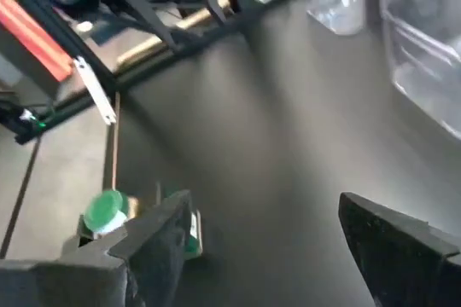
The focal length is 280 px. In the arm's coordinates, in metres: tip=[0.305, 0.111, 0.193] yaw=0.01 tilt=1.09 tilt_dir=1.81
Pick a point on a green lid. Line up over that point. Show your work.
Green lid: at (109, 203)
Where the gripper would land: (340, 302)
Error right in the image ≈ -0.194 m
Error up in the image ≈ 0.083 m
Image right, in the arm's axes = (cos(yaw), sin(yaw)) = (cos(0.01), sin(0.01)) = (1.000, 0.010)
Image up, in the arm's axes = (-sin(yaw), cos(yaw)) = (-0.010, 1.000)
Move = error right · image right + error up · image up = -0.194 · (1.000, 0.010) + 0.083 · (-0.010, 1.000) = (-0.195, 0.081) m
Target = tip + move = (0.305, 0.111) + (-0.195, 0.081) = (0.110, 0.192) m
Length of the move = √((-0.195)² + 0.081²) = 0.211 m
Lined up to begin with (within 0.02 m)? 0.211 ≥ 0.02, so no
